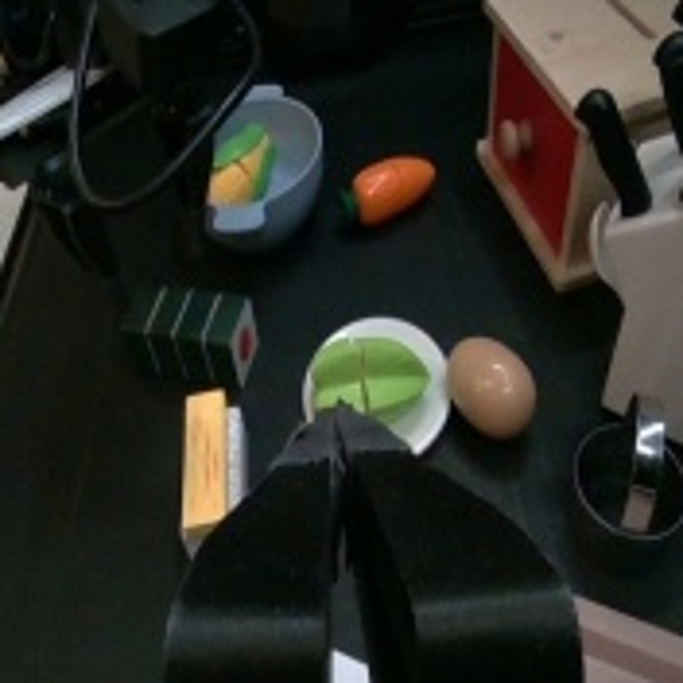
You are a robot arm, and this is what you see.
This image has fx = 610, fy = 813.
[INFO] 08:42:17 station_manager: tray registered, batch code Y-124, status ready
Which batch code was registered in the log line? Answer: Y-124
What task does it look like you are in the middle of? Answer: Sorting or picking up toy food
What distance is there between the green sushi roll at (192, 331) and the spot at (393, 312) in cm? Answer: 14.3 centimeters
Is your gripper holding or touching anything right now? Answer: Nothing is clearly held; the tips of the black jaws are close together, just in front of the green toy on the white plate.
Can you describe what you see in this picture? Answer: Toy food, including a carrot and a brown egg, is spread over a dark surface with a bowl, a small plate, a metal ring-shaped cutter and a wooden box with a red front, while a black gripper reaches in from below.
